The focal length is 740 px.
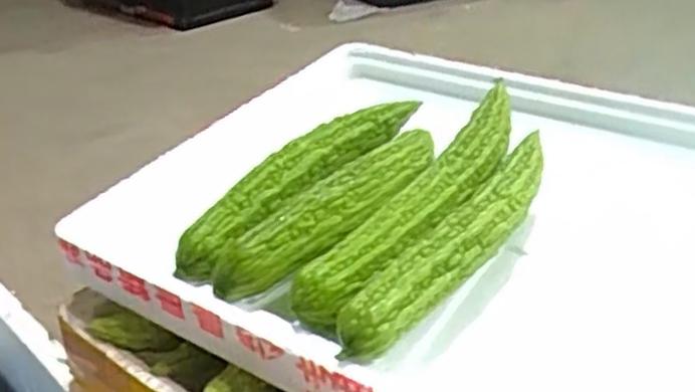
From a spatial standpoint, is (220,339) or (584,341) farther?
(584,341)

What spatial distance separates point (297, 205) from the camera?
1.743 ft

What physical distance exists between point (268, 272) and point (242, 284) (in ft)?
0.068

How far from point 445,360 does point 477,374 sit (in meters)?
0.036

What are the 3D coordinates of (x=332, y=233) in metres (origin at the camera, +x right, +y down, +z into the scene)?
(-0.011, 0.028, 0.541)

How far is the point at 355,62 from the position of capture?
864mm

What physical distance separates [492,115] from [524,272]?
5.80 inches

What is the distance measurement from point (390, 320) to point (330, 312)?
1.93 inches

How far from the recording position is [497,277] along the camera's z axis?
1.794ft

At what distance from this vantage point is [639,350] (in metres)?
0.613

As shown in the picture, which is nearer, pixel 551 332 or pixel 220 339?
pixel 220 339

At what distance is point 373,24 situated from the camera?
9.523 feet

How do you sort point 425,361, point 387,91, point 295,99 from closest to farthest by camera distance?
1. point 425,361
2. point 295,99
3. point 387,91

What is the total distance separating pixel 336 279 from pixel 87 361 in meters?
0.220

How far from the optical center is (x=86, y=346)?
0.565 meters

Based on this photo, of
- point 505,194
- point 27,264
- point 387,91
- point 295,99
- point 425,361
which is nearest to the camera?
point 425,361

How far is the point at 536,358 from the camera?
55.1 centimetres

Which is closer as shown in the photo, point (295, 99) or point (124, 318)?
point (124, 318)

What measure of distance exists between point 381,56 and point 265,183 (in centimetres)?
34.4

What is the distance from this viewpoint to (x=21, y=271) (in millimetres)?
1181

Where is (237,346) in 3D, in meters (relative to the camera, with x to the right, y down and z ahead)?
(-0.073, 0.100, 0.492)

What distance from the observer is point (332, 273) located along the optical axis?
0.490 meters

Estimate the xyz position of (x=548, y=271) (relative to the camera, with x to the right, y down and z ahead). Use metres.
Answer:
(0.160, 0.060, 0.586)
